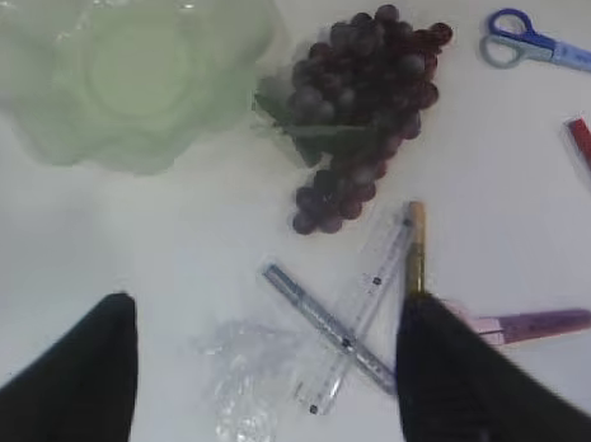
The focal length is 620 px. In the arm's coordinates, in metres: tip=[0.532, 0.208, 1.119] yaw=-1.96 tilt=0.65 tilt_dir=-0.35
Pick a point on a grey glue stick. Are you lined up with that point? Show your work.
Grey glue stick: pixel (327, 325)
Spot straight below the gripper: (274, 349)
Offset right in the picture ≈ 0.038 m
Offset up in the picture ≈ 0.017 m
Picture right, in the arm's axes = (cos(yaw), sin(yaw)) = (cos(-1.96), sin(-1.96)) = (-0.379, -0.925)
Picture up, in the arm's axes = (-sin(yaw), cos(yaw)) = (0.925, -0.379)
Move = offset right * picture right + offset up * picture up = 0.038 * (-0.379, -0.925) + 0.017 * (0.925, -0.379) = (0.001, -0.042) m
New position = tip + move = (0.532, 0.208) + (0.001, -0.042) = (0.533, 0.166) m
Distance to move = sqrt(0.001^2 + (-0.042)^2) = 0.042 m
Lined up (within 0.02 m)? 0.042 >= 0.02, so no
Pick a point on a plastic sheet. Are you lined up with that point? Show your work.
Plastic sheet: pixel (254, 381)
Spot straight below the gripper: (274, 349)
Offset right in the picture ≈ -0.013 m
Offset up in the picture ≈ -0.023 m
Picture right, in the arm's axes = (cos(yaw), sin(yaw)) = (cos(-1.96), sin(-1.96)) = (-0.379, -0.925)
Picture up, in the arm's axes = (-sin(yaw), cos(yaw)) = (0.925, -0.379)
Move = offset right * picture right + offset up * picture up = -0.013 * (-0.379, -0.925) + (-0.023) * (0.925, -0.379) = (-0.016, 0.021) m
New position = tip + move = (0.532, 0.208) + (-0.016, 0.021) = (0.516, 0.229) m
Distance to move = sqrt((-0.016)^2 + 0.021^2) = 0.026 m
Lined up (within 0.02 m)? 0.026 >= 0.02, so no
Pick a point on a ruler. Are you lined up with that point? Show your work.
Ruler: pixel (357, 314)
Spot straight below the gripper: (274, 349)
Offset right in the picture ≈ 0.062 m
Offset up in the picture ≈ 0.025 m
Picture right, in the arm's axes = (cos(yaw), sin(yaw)) = (cos(-1.96), sin(-1.96)) = (-0.379, -0.925)
Picture up, in the arm's axes = (-sin(yaw), cos(yaw)) = (0.925, -0.379)
Move = offset right * picture right + offset up * picture up = 0.062 * (-0.379, -0.925) + 0.025 * (0.925, -0.379) = (0.000, -0.067) m
New position = tip + move = (0.532, 0.208) + (0.000, -0.067) = (0.532, 0.141) m
Distance to move = sqrt(0.000^2 + (-0.067)^2) = 0.067 m
Lined up (within 0.02 m)? 0.067 >= 0.02, so no
